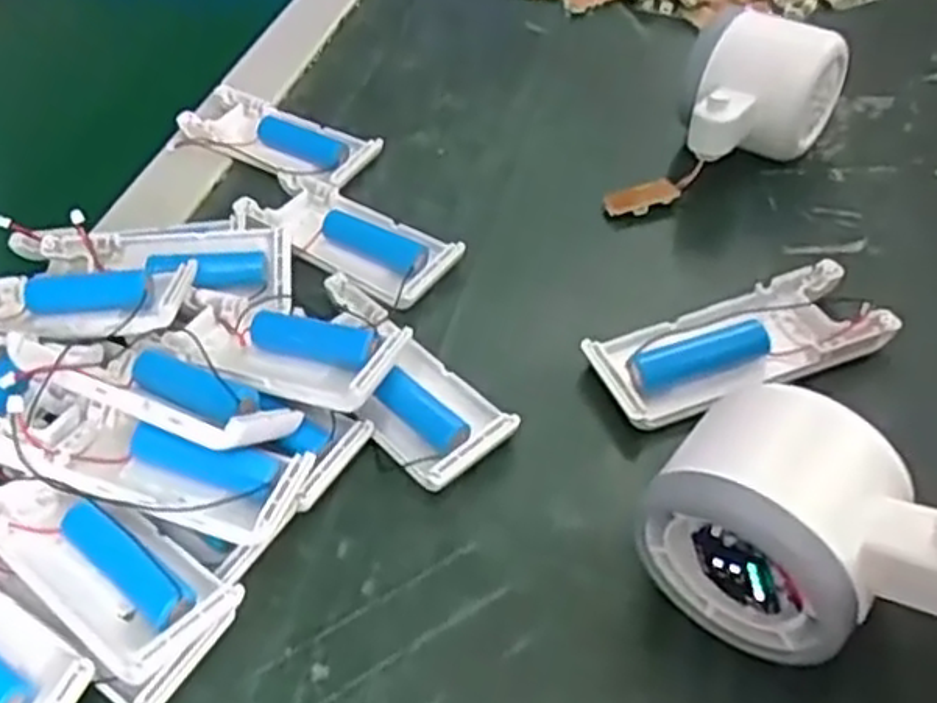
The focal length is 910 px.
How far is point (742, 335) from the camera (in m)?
0.328
